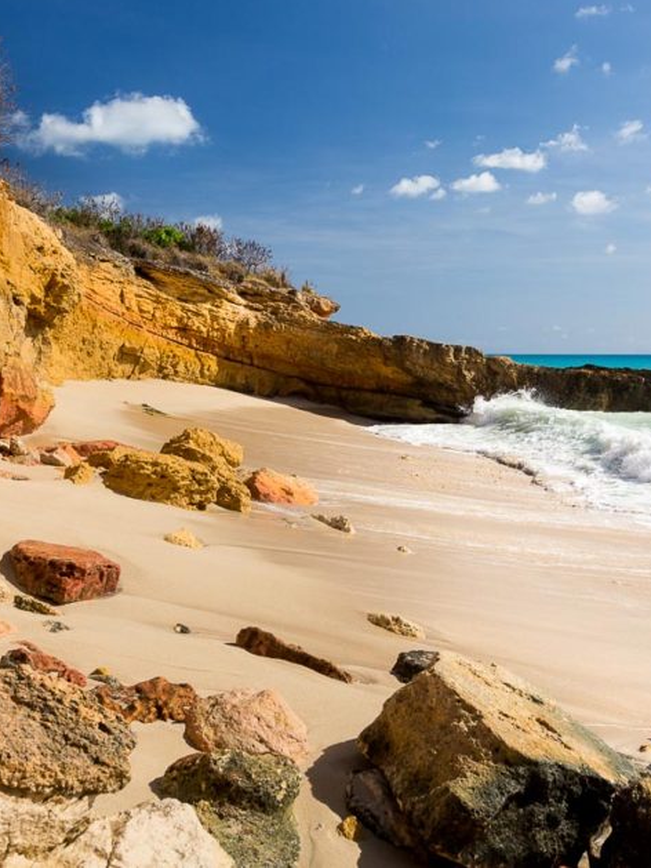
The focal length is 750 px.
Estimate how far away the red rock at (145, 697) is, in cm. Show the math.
Endpoints: (96, 696), (199, 696)
Actual size ≈ 35.5 cm
Apparent size = 199 - 96 = 103 px
Distance from the camera = focal length · actual size / apparent size = 750 · 35.5 / 103 = 258.5 cm
